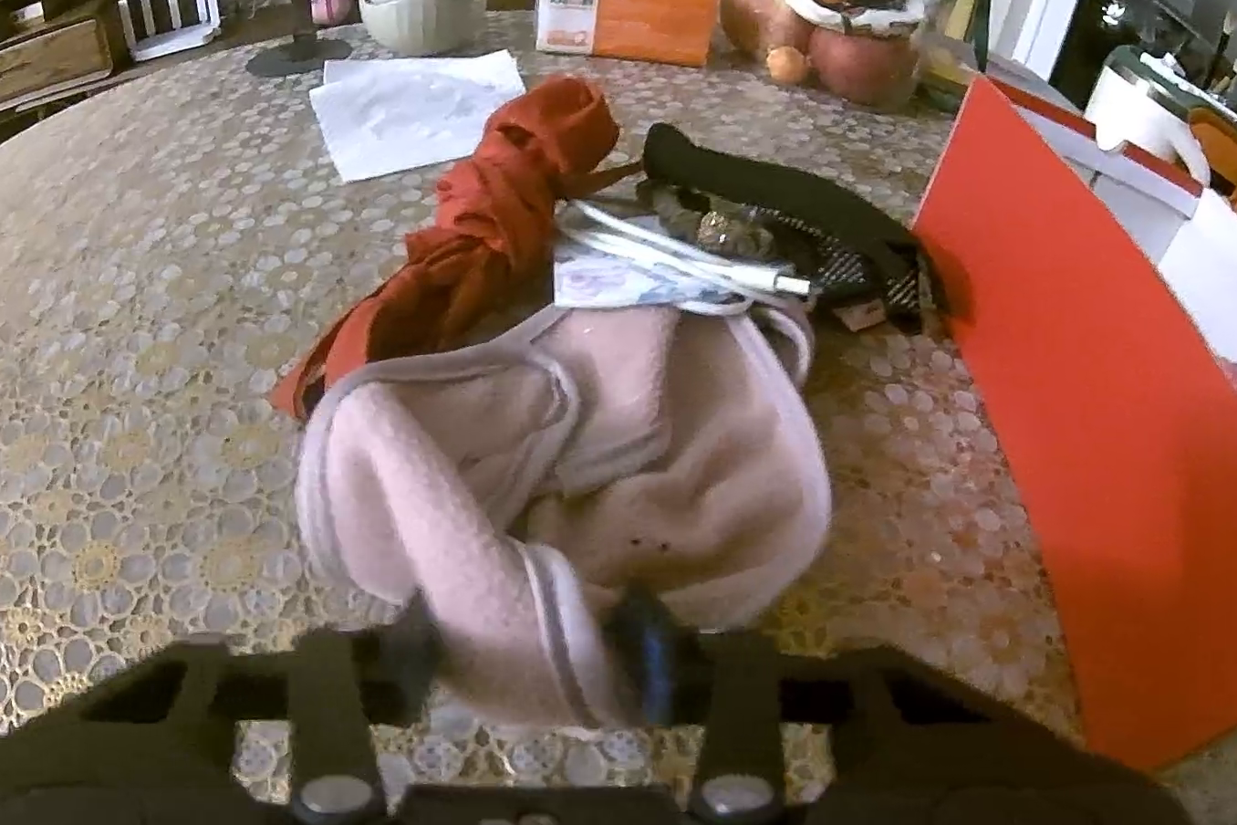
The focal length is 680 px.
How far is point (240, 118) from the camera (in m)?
0.36
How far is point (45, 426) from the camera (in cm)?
20.7
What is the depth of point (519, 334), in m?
0.21
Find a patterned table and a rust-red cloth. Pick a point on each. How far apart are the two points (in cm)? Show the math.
Patterned table: pixel (54, 366), depth ≈ 22.6 cm
Rust-red cloth: pixel (500, 218), depth ≈ 22.4 cm
Offset in the image plane ≈ 19.1 cm
Depth offset = 22.6 - 22.4 = 0.2 cm
Total distance = √(offset in the image plane² + depth offset²) = √(19.1² + 0.2²) = 19.1 cm
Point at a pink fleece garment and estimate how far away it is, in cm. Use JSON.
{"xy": [555, 456], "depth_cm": 18.4}
